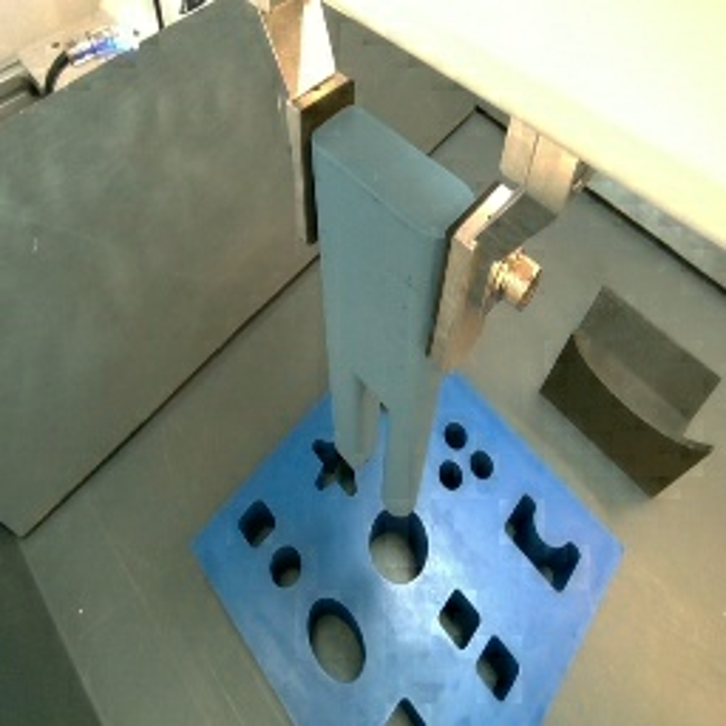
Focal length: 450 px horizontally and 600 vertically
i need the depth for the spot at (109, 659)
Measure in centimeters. 33.2 centimetres
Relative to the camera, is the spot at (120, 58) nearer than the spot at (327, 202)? No
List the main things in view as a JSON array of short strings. ["board with shaped holes", "grey-blue pronged piece held in a gripper", "dark block with a curved cutout", "grey panel", "grey work surface"]
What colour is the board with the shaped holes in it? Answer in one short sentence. The board is blue.
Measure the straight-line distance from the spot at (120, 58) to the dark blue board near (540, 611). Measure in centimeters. 46.4 centimetres
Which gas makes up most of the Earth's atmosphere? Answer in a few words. Nitrogen.
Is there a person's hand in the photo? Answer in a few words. No, there isn't.
